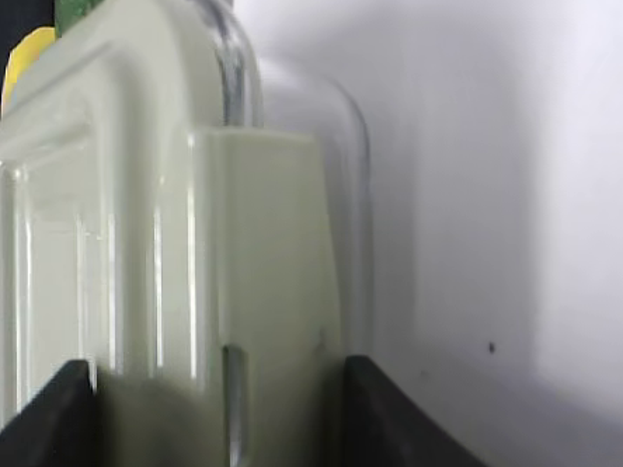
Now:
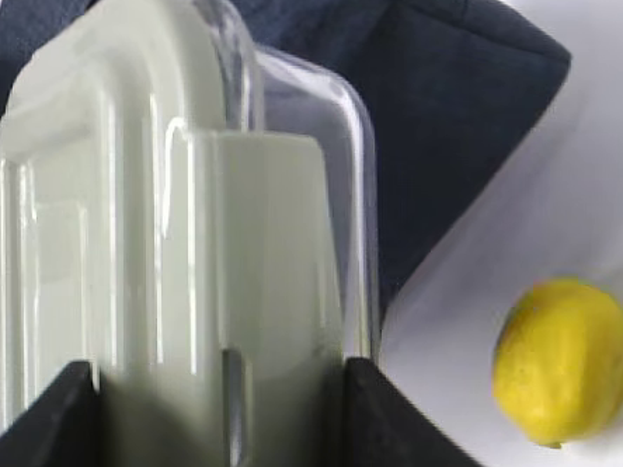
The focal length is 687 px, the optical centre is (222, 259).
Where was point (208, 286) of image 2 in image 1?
moved
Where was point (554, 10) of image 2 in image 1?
out of view
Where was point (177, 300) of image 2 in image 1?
moved
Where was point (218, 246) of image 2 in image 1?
moved
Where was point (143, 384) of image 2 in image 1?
moved
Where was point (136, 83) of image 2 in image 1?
moved
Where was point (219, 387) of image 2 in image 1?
moved
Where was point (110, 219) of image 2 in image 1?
moved
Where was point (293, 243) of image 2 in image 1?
moved
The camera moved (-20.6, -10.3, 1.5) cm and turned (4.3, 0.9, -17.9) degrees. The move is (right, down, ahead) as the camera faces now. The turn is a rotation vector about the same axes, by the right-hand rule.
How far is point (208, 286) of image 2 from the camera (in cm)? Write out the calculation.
Match in image 1: it moved, so can't triangulate
Depth ≈ 9.4 cm
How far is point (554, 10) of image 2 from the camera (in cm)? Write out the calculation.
Match in image 1: out of view, so can't triangulate
Depth ≈ 37.4 cm
